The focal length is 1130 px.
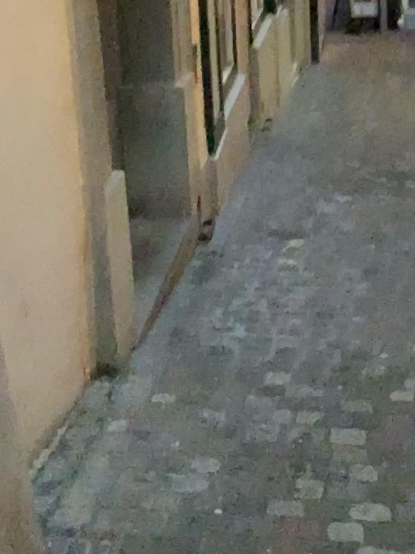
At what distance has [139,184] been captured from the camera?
4.36 metres

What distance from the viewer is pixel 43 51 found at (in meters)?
2.95

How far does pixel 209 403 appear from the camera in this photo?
10.7 ft

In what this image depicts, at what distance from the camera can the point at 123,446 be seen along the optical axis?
301 centimetres

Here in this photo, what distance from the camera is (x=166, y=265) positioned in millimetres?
4409

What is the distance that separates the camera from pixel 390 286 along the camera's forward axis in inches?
167

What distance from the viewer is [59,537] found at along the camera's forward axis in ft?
8.39

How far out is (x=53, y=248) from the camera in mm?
3082

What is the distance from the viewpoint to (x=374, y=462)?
290cm
